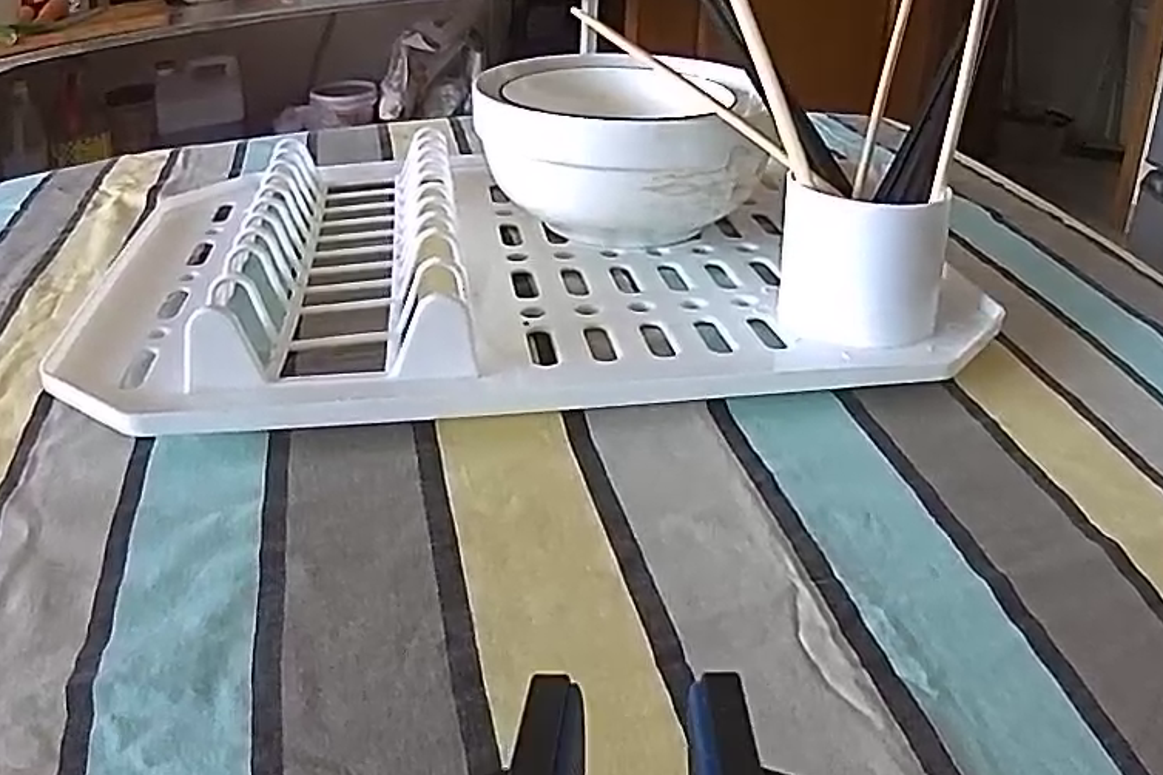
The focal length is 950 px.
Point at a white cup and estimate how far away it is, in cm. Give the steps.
Position in the image: (866, 264)
Opposite edges: (781, 261), (941, 274)
Size in pixels = √((941 − 781)² + (274 − 261)²) = 161 px
Actual size ≈ 6.5 cm
Distance = focal length × actual size ÷ size in pixels = 950 × 6.5 ÷ 161 = 38.4 cm
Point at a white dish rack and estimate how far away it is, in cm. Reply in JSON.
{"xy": [300, 292], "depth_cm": 39.7}
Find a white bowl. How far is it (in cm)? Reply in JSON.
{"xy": [591, 139], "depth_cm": 39.2}
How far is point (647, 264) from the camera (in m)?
0.445
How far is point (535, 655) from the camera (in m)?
0.239
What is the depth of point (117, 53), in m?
1.339
